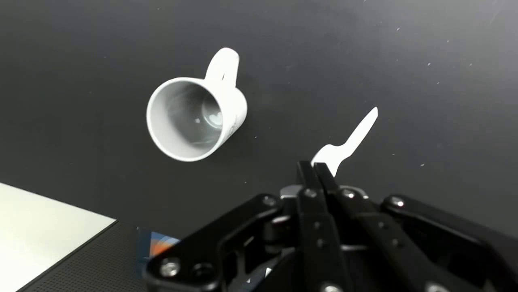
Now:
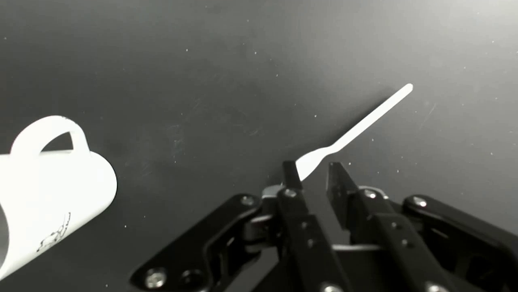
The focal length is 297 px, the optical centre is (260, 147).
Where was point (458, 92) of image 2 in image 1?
out of view
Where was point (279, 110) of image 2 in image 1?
[365, 31]
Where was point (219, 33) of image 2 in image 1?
out of view
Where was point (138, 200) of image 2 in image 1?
[261, 117]
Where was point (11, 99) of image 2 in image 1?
[164, 55]
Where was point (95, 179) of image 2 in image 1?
[238, 99]
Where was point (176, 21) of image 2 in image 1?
out of view
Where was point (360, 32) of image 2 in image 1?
out of view
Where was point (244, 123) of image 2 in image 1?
[338, 46]
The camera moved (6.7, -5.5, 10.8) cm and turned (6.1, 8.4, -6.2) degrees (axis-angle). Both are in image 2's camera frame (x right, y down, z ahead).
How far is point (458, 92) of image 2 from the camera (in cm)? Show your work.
In image 1: out of view, so can't triangulate
Depth ≈ 26.8 cm
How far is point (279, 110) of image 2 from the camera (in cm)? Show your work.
In image 1: (365, 31)
Lens distortion: small
With the camera's turn undone = (365, 31) rotated by (-6.1, -8.4, 6.2) degrees = (325, 79)
Disparity in x = 325 - 279 = 46 px
Pixels from centre = 325 - 260 = 65 px
Depth = (focal length × move right - pixels from centre × move ahead) / disparity = (297 × 6.7 - 65 × 10.8) / 46 = (1989.9 - 702) / 46 = 1287.9 / 46 = 28.0 cm
